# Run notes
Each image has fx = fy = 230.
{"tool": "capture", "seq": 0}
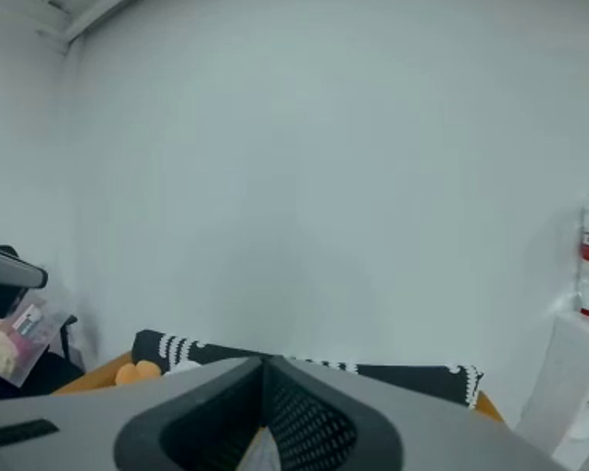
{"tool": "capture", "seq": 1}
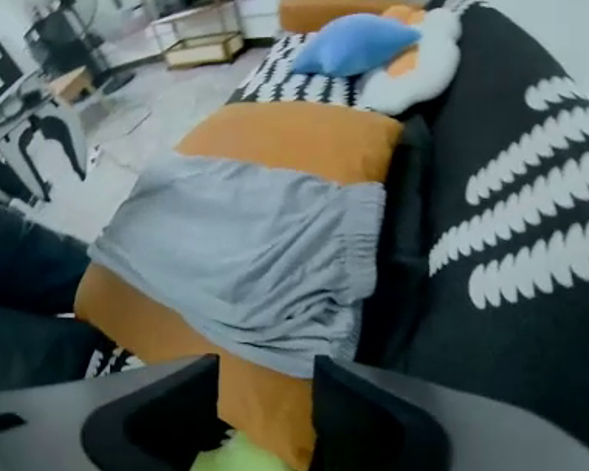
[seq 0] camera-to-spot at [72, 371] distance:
35 inches.
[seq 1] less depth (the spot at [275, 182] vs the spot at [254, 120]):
The spot at [275, 182].
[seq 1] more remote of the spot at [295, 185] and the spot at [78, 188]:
The spot at [78, 188].
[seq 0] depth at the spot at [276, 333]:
37 inches.
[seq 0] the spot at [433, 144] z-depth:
31 inches.
